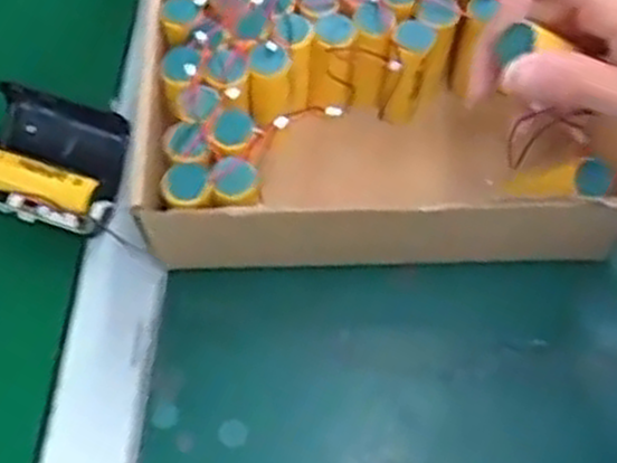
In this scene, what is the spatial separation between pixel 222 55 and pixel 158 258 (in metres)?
0.111

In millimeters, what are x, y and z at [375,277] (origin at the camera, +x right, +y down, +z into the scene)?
(34, 23, 471)

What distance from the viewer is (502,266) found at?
47.1cm

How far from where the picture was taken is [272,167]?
0.487 m

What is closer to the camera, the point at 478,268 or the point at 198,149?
the point at 198,149

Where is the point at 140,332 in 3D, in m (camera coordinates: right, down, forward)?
(-0.084, 0.049, 0.455)

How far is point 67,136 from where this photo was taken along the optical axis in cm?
48.6

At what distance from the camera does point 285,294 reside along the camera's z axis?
0.467 metres

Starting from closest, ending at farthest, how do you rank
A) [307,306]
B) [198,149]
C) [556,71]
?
[556,71]
[198,149]
[307,306]

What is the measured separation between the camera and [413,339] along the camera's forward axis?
46.0 cm

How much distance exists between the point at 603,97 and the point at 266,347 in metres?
0.206

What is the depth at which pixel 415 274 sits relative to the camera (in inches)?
18.51

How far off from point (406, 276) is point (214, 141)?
4.93 inches

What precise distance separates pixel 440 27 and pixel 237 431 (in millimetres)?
223

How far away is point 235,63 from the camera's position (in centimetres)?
43.9

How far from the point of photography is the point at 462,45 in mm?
482

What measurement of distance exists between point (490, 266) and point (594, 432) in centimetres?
9.1

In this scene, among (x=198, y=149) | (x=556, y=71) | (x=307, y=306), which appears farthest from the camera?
(x=307, y=306)

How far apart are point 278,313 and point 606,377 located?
0.162 m

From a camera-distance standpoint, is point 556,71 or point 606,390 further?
point 606,390

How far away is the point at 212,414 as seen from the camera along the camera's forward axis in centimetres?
44.5

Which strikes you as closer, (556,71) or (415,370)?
(556,71)

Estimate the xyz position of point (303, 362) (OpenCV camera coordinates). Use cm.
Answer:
(-0.3, 6.4, 45.5)
